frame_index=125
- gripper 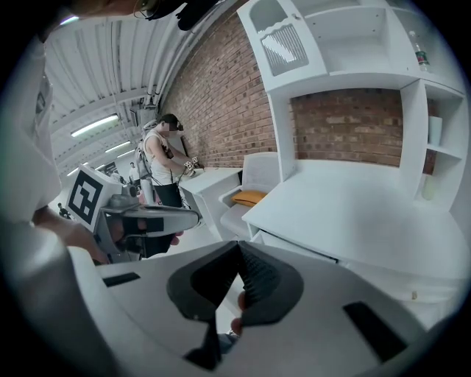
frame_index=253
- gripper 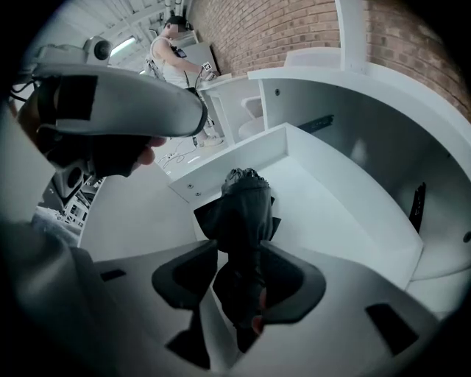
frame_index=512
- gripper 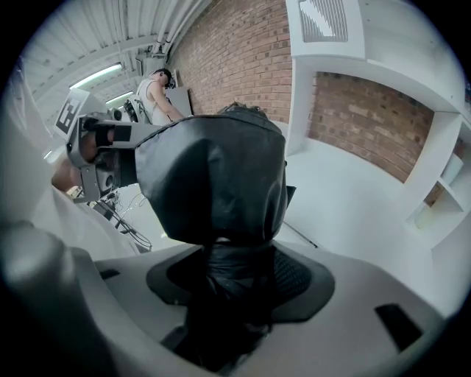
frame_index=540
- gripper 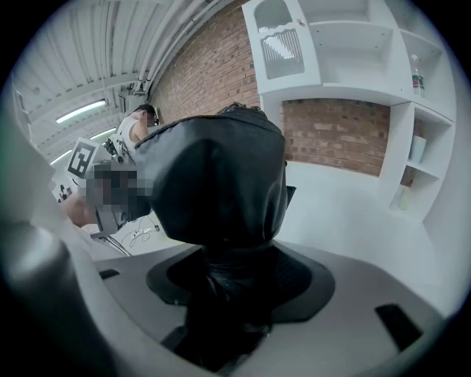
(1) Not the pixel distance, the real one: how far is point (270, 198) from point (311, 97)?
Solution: About 31 in.
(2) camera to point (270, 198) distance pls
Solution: About 3 in.
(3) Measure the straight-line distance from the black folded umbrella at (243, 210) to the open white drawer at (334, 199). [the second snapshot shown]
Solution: About 7 in.
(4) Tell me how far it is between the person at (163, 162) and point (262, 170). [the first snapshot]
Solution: About 39 in.
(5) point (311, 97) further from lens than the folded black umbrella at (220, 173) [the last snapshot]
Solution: Yes.
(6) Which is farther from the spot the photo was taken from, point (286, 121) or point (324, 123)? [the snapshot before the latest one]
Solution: Point (286, 121).
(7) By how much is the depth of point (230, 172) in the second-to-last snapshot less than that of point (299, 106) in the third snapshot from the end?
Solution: 6 in.
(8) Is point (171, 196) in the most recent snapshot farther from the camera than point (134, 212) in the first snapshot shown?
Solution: No.
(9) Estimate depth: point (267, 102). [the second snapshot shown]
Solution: About 8 in.
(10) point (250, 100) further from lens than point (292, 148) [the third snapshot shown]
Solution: Yes.
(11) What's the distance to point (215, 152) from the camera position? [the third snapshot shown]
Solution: About 3 in.
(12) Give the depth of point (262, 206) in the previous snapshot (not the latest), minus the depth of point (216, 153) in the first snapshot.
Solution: -57 in.
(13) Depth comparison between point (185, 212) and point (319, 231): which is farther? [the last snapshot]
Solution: Point (319, 231).
